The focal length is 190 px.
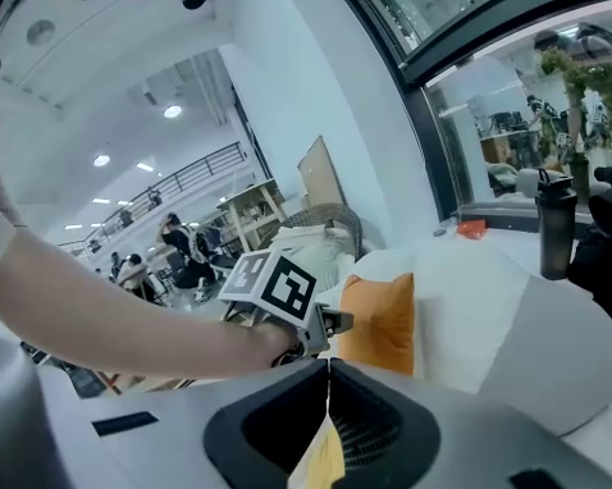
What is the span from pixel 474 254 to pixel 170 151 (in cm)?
721.0

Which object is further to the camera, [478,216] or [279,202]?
[279,202]

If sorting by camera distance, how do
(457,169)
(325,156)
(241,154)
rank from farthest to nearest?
(241,154), (325,156), (457,169)

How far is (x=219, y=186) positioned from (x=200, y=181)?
0.645 meters

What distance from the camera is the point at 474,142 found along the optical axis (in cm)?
67.8

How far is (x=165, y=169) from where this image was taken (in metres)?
5.319

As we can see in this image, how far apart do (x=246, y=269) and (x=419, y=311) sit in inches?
14.74

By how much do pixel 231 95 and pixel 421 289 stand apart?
6.838m

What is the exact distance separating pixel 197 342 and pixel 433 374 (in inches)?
18.01

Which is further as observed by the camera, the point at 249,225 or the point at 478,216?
the point at 249,225

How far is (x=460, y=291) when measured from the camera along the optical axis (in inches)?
11.94

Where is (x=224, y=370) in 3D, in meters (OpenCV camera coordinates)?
(-0.086, 0.125, 0.167)

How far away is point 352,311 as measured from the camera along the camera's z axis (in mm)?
349

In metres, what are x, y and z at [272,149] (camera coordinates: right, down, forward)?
(-0.404, -1.101, 2.149)

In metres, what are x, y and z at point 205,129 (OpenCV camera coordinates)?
(-3.192, -3.605, 5.434)

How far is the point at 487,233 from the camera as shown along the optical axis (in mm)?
509

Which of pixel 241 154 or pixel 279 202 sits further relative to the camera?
pixel 241 154

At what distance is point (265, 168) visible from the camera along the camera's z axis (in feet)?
18.766

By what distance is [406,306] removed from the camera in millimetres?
281

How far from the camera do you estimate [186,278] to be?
2.550 meters

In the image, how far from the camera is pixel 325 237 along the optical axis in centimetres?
80.2

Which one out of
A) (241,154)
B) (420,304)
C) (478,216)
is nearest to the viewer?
(420,304)

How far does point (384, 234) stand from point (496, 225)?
436 mm
